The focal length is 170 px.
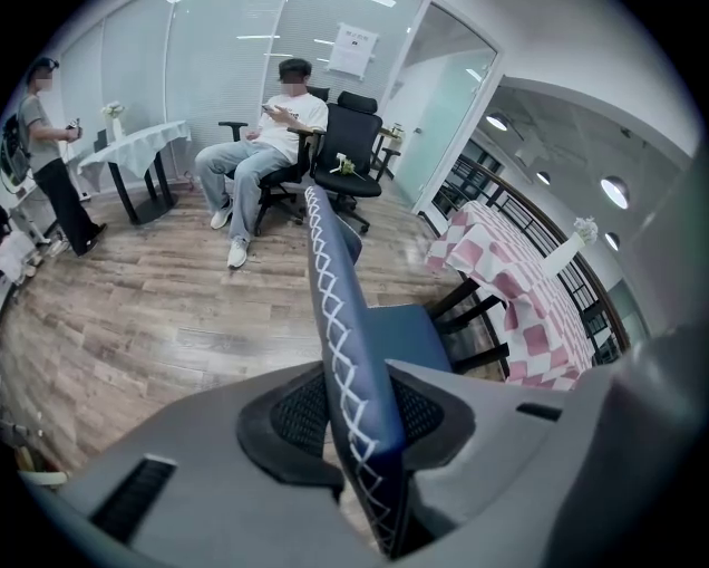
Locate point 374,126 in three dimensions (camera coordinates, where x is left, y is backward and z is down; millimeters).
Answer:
(-172, -1143, -1376)

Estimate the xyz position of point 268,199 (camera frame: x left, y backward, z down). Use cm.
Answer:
(71.4, -121.3, -69.9)

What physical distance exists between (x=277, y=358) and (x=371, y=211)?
1.739 m

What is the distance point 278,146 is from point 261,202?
1.605 ft

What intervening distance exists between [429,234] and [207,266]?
2228mm

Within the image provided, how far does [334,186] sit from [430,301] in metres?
1.102

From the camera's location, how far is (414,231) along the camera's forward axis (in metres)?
1.868

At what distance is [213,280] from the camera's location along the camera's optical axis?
85.5cm

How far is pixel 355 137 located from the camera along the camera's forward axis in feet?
3.804

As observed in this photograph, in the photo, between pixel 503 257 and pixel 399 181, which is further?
pixel 399 181

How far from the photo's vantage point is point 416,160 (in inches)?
81.17

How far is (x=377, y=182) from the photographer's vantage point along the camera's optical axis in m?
1.276

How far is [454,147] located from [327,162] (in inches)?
60.09

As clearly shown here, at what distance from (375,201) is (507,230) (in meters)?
1.705

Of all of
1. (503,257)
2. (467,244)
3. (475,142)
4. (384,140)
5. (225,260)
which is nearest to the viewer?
(503,257)

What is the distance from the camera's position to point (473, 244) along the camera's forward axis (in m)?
0.477

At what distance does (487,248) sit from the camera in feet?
1.422

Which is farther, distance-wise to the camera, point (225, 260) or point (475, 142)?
point (475, 142)

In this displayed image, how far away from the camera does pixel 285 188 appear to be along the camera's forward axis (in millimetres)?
1515

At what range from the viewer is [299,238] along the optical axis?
4.126 feet

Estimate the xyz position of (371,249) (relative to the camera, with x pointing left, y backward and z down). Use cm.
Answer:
(-14.9, -142.5, -29.8)

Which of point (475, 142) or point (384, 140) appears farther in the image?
point (475, 142)

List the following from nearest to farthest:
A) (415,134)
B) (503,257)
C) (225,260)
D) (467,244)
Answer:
(503,257) → (467,244) → (225,260) → (415,134)
